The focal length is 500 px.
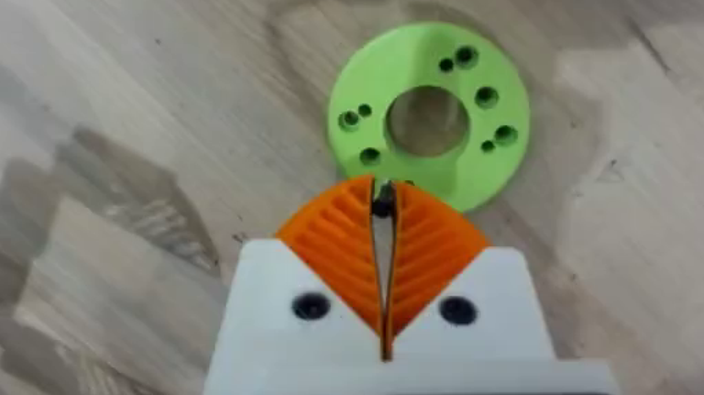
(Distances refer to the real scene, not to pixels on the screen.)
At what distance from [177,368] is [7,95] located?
18.0 cm

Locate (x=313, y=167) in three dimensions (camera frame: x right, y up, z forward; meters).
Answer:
(-0.020, 0.016, 0.257)

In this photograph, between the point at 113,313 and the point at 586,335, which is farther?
the point at 113,313

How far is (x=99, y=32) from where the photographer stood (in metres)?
0.246

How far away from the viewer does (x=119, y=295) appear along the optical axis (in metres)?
0.302

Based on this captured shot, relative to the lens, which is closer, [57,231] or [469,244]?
[469,244]

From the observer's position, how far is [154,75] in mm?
250

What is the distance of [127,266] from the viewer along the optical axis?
0.294m

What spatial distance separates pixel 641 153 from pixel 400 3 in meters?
0.133

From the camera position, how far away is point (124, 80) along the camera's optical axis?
0.253 m

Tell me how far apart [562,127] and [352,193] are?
11.6 centimetres

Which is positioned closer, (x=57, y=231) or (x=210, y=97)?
(x=210, y=97)

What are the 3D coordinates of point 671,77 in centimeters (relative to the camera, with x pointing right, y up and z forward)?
(14.3, 5.4, 21.8)

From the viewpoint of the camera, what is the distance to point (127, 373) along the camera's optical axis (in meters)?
0.323

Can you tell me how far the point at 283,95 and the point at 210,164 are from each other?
0.180ft

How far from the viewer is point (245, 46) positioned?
0.239m

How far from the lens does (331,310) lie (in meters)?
0.139

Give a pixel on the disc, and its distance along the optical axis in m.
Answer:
(429, 119), 0.238 m
